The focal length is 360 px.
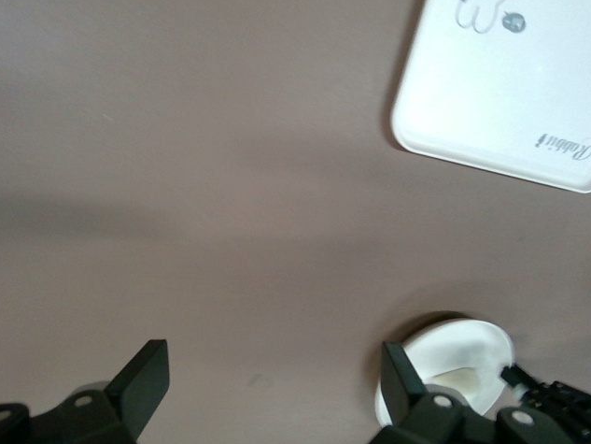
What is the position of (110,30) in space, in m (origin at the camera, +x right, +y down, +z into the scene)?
(-0.140, -0.145, 0.274)

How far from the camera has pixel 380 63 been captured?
12.99 inches

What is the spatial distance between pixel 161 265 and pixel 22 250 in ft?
0.38

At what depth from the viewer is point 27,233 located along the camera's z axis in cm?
30.7

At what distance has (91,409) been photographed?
100 mm

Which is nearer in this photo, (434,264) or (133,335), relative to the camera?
(133,335)

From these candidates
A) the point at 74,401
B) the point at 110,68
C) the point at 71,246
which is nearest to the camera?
the point at 74,401

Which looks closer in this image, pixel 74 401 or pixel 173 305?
pixel 74 401

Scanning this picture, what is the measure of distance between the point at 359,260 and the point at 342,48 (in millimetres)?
211

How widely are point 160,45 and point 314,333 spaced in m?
0.32

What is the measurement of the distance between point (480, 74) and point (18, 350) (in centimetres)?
51.7

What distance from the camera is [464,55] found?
0.34 metres

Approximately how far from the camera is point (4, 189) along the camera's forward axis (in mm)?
292

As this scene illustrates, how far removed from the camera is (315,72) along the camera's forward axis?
0.32 meters

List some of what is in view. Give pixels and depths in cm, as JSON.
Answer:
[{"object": "bun", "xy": [459, 379], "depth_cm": 48.3}, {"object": "plate", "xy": [457, 357], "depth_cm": 48.2}]

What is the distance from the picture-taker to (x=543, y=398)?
402 millimetres

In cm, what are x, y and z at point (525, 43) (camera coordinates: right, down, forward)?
(22.6, -17.5, 35.3)

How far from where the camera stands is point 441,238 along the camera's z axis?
41.2cm
